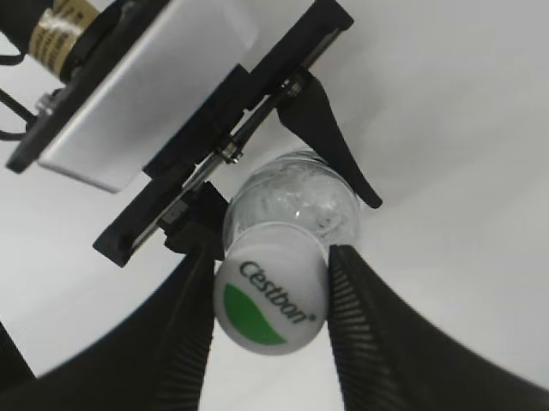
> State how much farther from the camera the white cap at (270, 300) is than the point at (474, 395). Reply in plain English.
How much farther the white cap at (270, 300) is than the point at (474, 395) from the camera: 5.8 cm.
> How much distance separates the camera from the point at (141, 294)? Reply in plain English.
The picture puts the point at (141, 294) at a depth of 33.1 cm.
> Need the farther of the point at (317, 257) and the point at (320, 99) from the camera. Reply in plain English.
Comparing the point at (320, 99) and the point at (317, 257), the more distant object is the point at (320, 99).
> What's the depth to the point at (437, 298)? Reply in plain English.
The range from the camera to the point at (437, 298) is 30.1 cm.
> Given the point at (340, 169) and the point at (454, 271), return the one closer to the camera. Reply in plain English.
Of the point at (454, 271) and the point at (340, 169), the one nearer the lens is the point at (340, 169).
